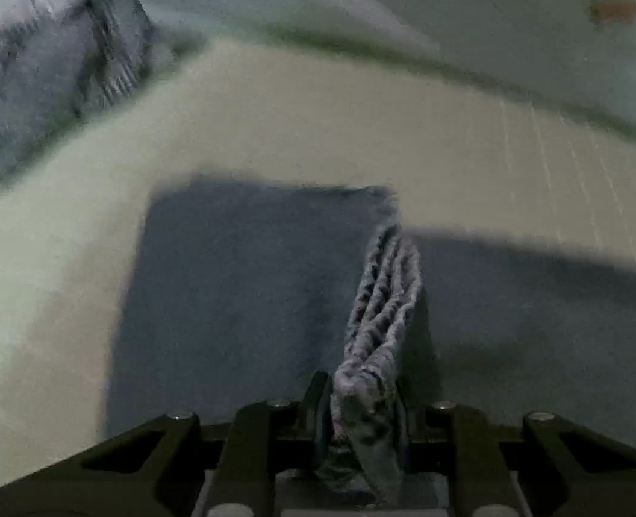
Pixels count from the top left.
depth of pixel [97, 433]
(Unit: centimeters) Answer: 19.4
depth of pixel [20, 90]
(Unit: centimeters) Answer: 32.5
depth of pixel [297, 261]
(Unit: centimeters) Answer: 26.4
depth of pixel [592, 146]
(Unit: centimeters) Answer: 41.7
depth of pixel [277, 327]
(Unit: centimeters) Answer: 23.8
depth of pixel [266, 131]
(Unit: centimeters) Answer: 38.0
